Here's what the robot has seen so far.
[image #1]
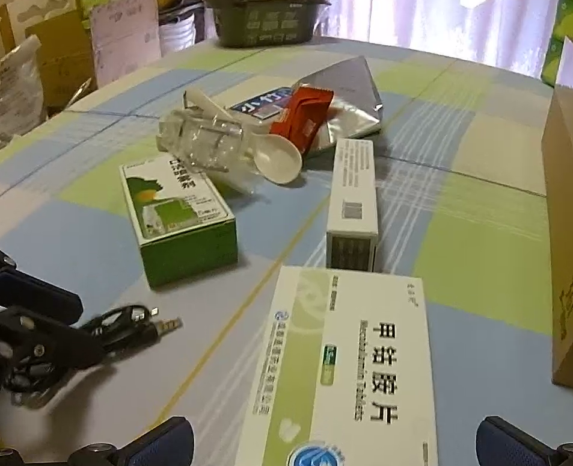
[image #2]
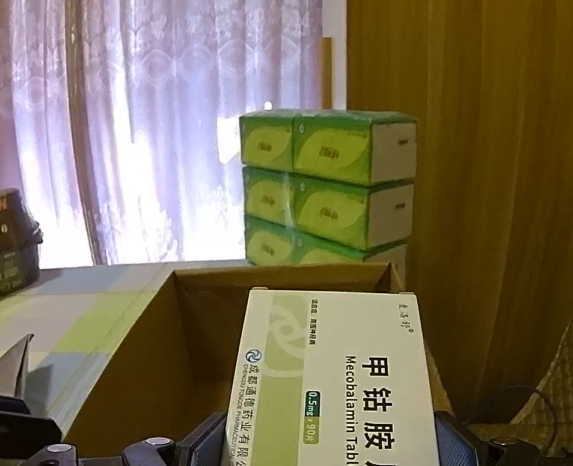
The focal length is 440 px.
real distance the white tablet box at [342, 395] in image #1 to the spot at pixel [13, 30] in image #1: 1580 millimetres
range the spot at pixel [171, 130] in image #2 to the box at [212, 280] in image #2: 1276 millimetres
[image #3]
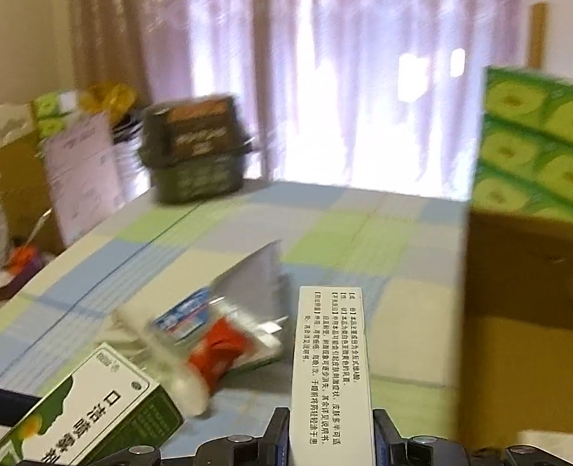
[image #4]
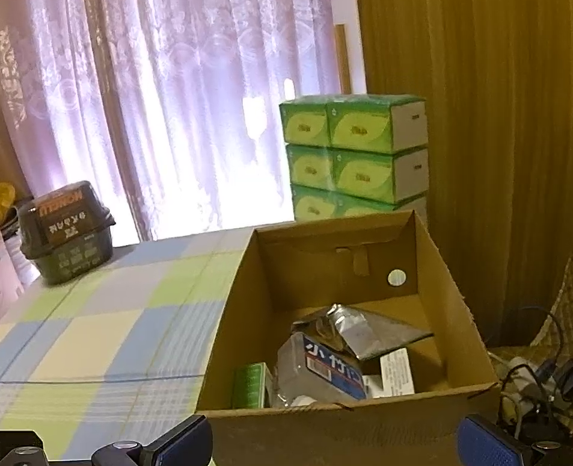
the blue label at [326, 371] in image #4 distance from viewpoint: 371 millimetres
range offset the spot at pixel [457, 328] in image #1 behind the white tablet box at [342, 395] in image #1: 62 millimetres
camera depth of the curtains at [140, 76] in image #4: 1634 millimetres
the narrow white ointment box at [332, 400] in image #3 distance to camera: 122 millimetres
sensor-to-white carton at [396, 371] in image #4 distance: 387 millimetres
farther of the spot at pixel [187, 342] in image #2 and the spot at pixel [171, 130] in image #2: the spot at pixel [171, 130] in image #2
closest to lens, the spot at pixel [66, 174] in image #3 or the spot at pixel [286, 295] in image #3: the spot at pixel [286, 295] in image #3
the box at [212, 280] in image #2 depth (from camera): 424 millimetres
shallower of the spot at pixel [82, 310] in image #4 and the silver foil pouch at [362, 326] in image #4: the silver foil pouch at [362, 326] in image #4
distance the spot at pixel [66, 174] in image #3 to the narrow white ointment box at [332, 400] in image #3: 1368 millimetres
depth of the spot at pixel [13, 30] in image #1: 1187 millimetres
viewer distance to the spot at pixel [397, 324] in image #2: 154 millimetres
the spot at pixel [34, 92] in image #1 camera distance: 1100 millimetres
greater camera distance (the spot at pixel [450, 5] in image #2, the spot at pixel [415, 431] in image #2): the spot at pixel [450, 5] in image #2
